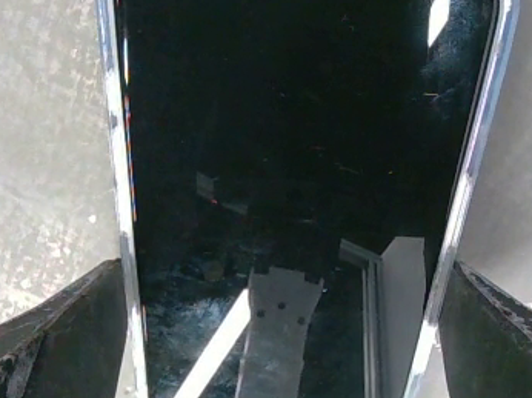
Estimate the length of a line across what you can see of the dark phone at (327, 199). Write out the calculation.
Real size ~ 6.7 cm
Opposite edges: (130, 183), (447, 210)
Size in the image = sqrt((447 - 130)**2 + (210 - 183)**2) = 318 px
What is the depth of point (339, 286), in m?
0.14
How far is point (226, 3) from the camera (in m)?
0.11
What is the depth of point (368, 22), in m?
0.11
